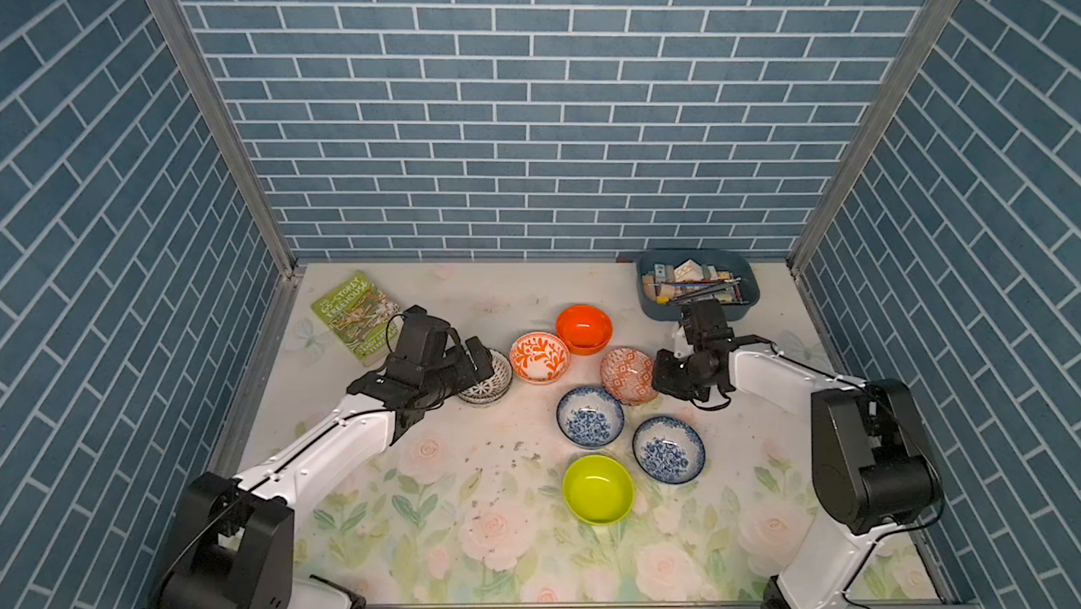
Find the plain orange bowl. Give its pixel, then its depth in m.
(583, 329), 1.086 m
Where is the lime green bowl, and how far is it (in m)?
(600, 490), 0.893 m
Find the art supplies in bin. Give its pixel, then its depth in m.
(689, 282), 1.167 m
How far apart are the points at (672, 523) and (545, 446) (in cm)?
24.1
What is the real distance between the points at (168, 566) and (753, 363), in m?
0.645
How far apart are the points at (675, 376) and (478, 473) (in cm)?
36.9
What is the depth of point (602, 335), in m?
1.060
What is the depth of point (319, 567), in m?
0.832
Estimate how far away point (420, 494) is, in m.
0.890
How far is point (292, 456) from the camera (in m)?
0.499
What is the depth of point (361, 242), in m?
1.232
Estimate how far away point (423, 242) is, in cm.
123.4
